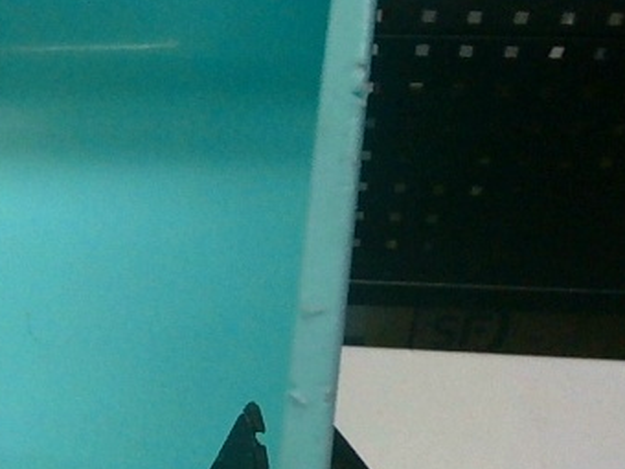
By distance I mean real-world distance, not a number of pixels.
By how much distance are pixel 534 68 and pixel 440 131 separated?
9.2 centimetres

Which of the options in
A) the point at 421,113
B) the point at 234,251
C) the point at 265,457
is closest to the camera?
the point at 265,457

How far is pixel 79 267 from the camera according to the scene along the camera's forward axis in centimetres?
16.3

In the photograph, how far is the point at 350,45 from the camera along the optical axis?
6.8 cm

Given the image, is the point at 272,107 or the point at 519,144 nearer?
the point at 272,107

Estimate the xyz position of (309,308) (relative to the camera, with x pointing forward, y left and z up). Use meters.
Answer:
(0.075, 0.000, -0.008)

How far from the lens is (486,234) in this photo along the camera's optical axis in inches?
31.02

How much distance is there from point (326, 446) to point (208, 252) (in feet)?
0.31

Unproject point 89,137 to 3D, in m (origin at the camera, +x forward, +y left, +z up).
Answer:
(0.171, 0.053, 0.023)

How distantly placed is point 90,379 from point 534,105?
60.2 cm

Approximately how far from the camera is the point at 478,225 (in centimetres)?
78.1

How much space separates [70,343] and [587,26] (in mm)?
579

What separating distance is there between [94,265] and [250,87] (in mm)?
54

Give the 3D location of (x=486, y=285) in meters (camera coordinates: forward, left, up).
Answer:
(0.816, -0.183, -0.056)

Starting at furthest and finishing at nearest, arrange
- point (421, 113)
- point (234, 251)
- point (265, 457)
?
1. point (421, 113)
2. point (234, 251)
3. point (265, 457)

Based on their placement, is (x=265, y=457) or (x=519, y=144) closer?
(x=265, y=457)

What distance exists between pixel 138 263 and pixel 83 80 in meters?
0.05

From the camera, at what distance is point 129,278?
0.528ft

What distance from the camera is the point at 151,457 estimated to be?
0.487ft

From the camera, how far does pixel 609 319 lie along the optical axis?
840 millimetres

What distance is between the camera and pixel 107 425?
0.498 ft

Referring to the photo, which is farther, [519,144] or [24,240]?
[519,144]

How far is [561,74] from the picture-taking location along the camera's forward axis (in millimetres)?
663
